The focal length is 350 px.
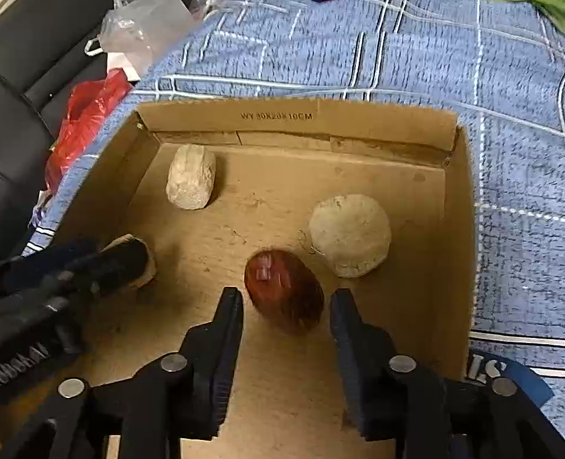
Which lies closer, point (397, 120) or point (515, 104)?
point (397, 120)

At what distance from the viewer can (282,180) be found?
0.194m

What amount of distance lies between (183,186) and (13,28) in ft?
3.104

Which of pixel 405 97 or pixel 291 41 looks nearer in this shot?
pixel 405 97

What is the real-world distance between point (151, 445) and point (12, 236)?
1.001 meters

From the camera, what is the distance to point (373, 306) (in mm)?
152

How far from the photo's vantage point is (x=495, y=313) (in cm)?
13.6

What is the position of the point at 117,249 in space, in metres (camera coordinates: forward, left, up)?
(0.139, 0.072, -0.009)

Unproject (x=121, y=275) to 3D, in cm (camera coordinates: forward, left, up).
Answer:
(13.6, 6.9, -2.0)

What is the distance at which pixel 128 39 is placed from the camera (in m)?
0.531

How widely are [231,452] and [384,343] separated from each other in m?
0.096

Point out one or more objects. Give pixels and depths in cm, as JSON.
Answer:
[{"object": "dark red date", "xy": [283, 291], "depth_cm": 12.3}, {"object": "open cardboard box", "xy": [300, 120], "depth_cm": 18.2}]

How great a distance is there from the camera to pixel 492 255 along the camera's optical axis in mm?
149

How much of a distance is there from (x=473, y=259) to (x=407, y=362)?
0.059 m

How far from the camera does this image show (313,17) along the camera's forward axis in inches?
10.15

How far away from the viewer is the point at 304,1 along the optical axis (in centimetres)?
28.5

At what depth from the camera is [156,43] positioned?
54.9 centimetres

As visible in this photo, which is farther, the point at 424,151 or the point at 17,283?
the point at 424,151
